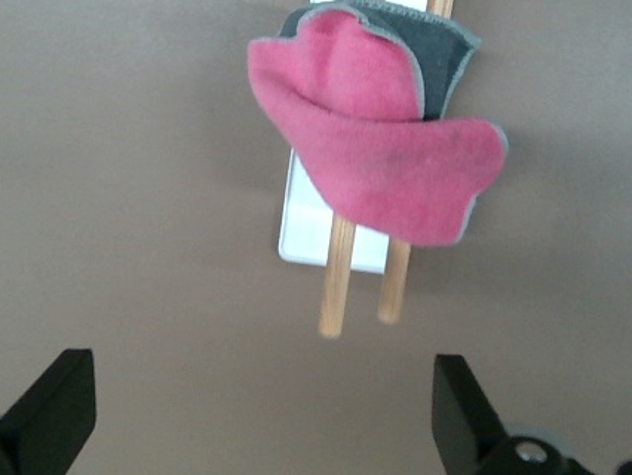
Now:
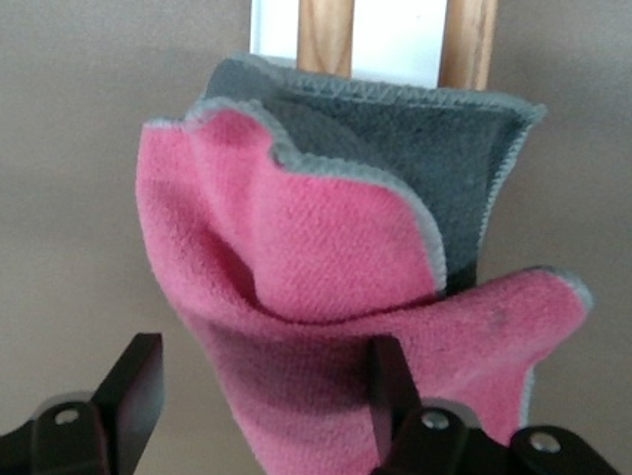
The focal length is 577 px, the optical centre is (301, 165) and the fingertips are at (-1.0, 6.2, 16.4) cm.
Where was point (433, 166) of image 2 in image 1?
[422, 49]
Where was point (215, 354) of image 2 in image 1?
[305, 141]
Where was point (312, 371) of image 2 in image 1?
[357, 145]
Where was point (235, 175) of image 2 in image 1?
[322, 50]
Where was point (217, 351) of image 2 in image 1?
[306, 139]
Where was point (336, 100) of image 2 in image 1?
[379, 10]
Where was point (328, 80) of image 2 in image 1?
[376, 0]
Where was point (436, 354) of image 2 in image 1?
[421, 145]
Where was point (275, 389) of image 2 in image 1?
[338, 151]
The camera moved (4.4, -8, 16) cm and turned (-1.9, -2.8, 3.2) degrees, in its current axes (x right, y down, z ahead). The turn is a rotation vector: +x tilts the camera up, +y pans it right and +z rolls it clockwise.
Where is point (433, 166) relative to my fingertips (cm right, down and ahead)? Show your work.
Same point in image 1: (422, 49)
Lens distortion: small
Without the rotation = (422, 49) rotated by (1.9, 2.8, -3.2) degrees = (445, 20)
Shift in y = 20 - 166 = -146 px
Pixels from centre = 20 - 165 = -145 px
Depth = (focal length × move down - pixels from centre × move ahead) / shift = (577 × (-8) - (-145) × 16) / (-146) = (-4616 - (-2320)) / (-146) = -2296 / (-146) = 15.7 cm
Right of the camera = (x - centre x) × depth / focal length = (433 - 301) × 15.7 / 577 = 3.6 cm
Down from the camera = (y - centre y) × depth / focal length = (166 - 165) × 15.7 / 577 = 0.0 cm
From the fingertips = (right, down, depth) - fingertips = (3.6, 0.0, 15.7) - (-1.0, 6.2, 16.4) = (4.6, -6.2, -0.7) cm
Between the fingers? no
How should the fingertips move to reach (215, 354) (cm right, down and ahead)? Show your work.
Same point in image 1: (305, 141)
Lens distortion: small
Without the rotation = (305, 141) rotated by (1.9, 2.8, -3.2) degrees = (331, 121)
Shift in y = 121 - 354 = -233 px
Pixels from centre = 121 - 165 = -44 px
Depth = (focal length × move down - pixels from centre × move ahead) / shift = (577 × (-8) - (-44) × 16) / (-233) = (-4616 - (-704)) / (-233) = -3912 / (-233) = 16.8 cm
Right of the camera = (x - centre x) × depth / focal length = (215 - 301) × 16.8 / 577 = -2.5 cm
Down from the camera = (y - centre y) × depth / focal length = (354 - 165) × 16.8 / 577 = 5.5 cm
From the fingertips = (right, down, depth) - fingertips = (-2.5, 5.5, 16.8) - (-1.0, 6.2, 16.4) = (-1.5, -0.7, 0.4) cm
Between the fingers? yes
